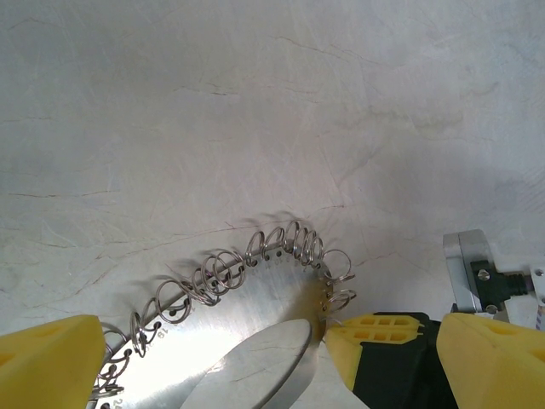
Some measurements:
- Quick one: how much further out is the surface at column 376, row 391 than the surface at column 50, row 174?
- The front-to-back separation from the surface at column 50, row 174 back to the surface at column 376, row 391 is 0.057 m.
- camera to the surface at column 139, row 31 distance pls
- Relative to the camera, the surface at column 139, row 31 sits at a depth of 0.168 m.
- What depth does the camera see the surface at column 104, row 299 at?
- The distance between the lens and the surface at column 104, row 299 is 0.166 m.
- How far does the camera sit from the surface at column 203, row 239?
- The surface at column 203, row 239 is at a depth of 0.195 m.
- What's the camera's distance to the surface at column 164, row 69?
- The surface at column 164, row 69 is at a depth of 0.176 m.
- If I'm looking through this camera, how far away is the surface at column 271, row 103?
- In camera coordinates, the surface at column 271, row 103 has a depth of 0.216 m.
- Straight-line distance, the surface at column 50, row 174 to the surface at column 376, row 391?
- The distance from the surface at column 50, row 174 to the surface at column 376, row 391 is 0.220 m.
